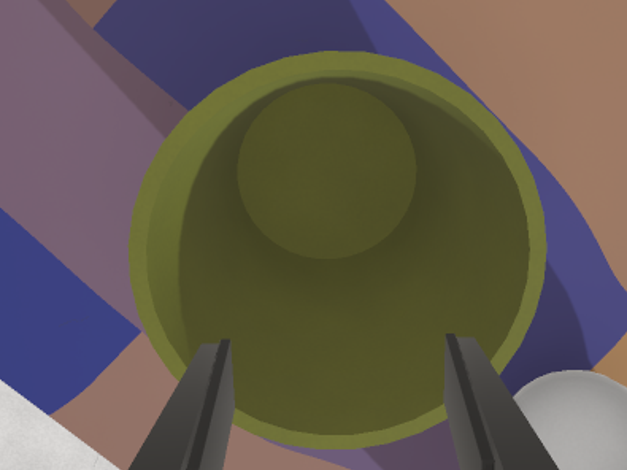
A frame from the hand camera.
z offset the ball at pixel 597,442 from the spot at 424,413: 45 millimetres
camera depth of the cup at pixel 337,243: 232 millimetres
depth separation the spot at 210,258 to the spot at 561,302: 48 millimetres
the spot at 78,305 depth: 240 millimetres
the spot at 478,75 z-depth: 224 millimetres
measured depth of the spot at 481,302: 175 millimetres
